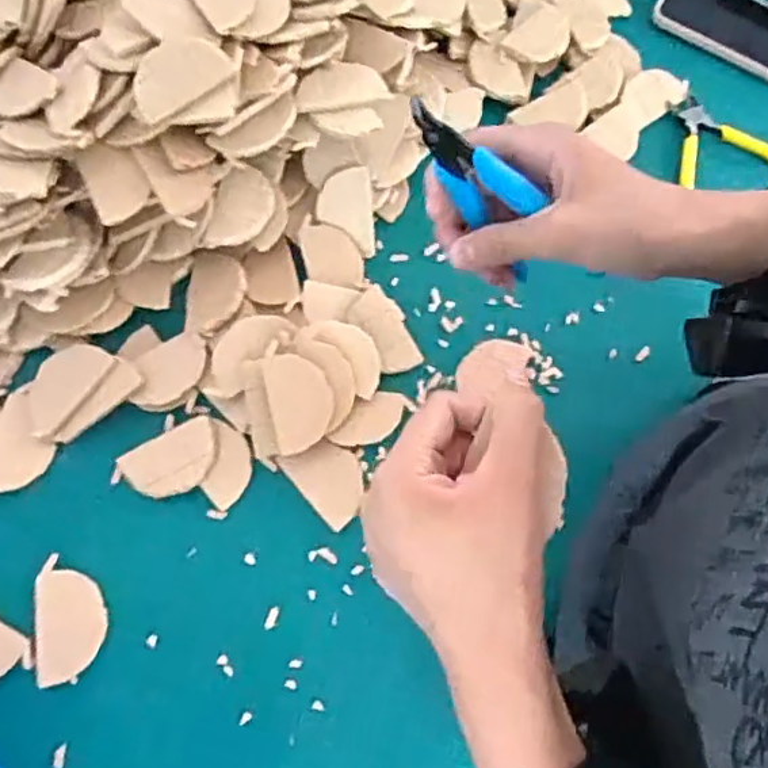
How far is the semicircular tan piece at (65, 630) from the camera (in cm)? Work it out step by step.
Endpoints: (55, 554), (52, 688)
Physical size ≈ 8.8 cm
Size in pixels = √((55 − 52)² + (688 − 554)²) = 134 px
Focal length ≈ 760 px
Depth = focal length × physical size ÷ size in pixels = 760 × 8.8 ÷ 134 = 49.9 cm
